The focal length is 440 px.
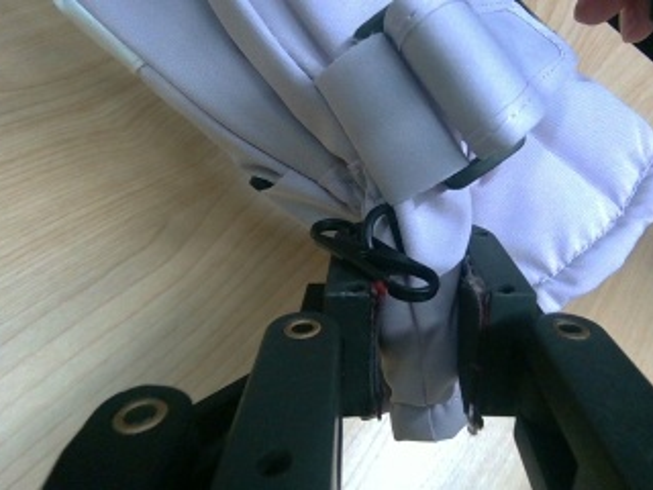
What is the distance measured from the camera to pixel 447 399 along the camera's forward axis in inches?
3.71

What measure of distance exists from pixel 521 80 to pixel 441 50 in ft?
0.050

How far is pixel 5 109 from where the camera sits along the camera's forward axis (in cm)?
19.2

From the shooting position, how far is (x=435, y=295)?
0.291 ft

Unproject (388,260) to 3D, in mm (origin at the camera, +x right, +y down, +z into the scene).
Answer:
(12, 3, 85)

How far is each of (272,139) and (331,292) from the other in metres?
0.041

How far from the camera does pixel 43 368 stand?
0.155 meters

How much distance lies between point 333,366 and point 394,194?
0.034m

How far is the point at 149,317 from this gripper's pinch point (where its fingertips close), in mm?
105

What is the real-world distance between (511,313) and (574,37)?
1.115ft

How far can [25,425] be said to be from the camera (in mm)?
147

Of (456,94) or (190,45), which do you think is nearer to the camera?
(456,94)

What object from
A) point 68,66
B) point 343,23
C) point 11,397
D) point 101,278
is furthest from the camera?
point 68,66

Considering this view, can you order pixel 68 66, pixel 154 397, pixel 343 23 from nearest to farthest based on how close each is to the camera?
1. pixel 154 397
2. pixel 343 23
3. pixel 68 66

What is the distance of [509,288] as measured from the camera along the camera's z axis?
0.255 ft

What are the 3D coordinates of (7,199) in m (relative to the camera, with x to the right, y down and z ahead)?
(-0.119, -0.017, 0.177)

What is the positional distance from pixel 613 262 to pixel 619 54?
0.300 m

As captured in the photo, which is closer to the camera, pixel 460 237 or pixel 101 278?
pixel 460 237

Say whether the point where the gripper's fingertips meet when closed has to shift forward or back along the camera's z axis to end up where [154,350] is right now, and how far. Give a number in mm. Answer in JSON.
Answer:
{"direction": "forward", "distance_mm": 53}

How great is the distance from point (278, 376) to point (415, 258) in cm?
3.7

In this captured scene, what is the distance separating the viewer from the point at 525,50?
7.8cm

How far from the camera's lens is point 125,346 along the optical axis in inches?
6.45

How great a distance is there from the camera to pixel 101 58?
0.702 feet

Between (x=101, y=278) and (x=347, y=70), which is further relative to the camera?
(x=101, y=278)

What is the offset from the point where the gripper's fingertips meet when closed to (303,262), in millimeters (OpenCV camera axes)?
(-30, 0, 82)

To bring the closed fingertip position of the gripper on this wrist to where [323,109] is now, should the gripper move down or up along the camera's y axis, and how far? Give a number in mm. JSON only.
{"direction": "up", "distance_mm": 35}

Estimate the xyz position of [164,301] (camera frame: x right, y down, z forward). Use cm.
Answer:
(-6.1, 2.1, 17.4)
